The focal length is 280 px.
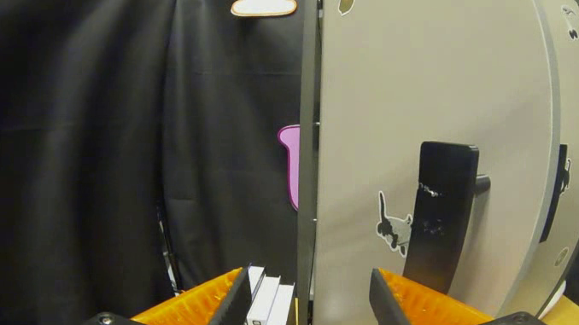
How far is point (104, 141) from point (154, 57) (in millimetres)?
282

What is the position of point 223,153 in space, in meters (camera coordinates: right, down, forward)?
(-0.180, -0.028, 0.724)

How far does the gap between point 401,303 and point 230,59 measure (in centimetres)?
72.9

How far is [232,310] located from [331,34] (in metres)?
0.295

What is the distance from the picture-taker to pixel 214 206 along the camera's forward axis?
75.2 cm

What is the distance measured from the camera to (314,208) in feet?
1.074

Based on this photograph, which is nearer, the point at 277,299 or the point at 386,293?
the point at 386,293

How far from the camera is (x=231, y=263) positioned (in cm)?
78.3

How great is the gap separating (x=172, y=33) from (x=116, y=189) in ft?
1.626

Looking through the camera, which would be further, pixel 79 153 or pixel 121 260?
pixel 121 260

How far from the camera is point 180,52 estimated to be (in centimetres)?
65.9

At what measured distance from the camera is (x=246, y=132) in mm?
712

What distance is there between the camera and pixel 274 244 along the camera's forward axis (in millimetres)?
760

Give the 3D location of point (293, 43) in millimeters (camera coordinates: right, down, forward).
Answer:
(5, -351, 645)

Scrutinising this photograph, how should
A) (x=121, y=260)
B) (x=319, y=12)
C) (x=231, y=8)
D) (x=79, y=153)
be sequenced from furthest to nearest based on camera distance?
(x=231, y=8) → (x=121, y=260) → (x=79, y=153) → (x=319, y=12)

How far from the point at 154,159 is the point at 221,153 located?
0.599 feet

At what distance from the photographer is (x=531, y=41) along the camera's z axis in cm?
7.0

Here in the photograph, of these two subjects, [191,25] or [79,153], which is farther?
[191,25]

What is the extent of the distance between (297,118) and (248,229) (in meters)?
0.383

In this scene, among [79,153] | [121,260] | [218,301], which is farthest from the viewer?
[121,260]

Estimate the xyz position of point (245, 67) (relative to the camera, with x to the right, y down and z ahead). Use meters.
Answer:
(-0.121, -0.284, 0.679)

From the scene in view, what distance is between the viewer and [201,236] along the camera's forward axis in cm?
73.2

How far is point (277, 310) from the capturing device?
42.3 cm
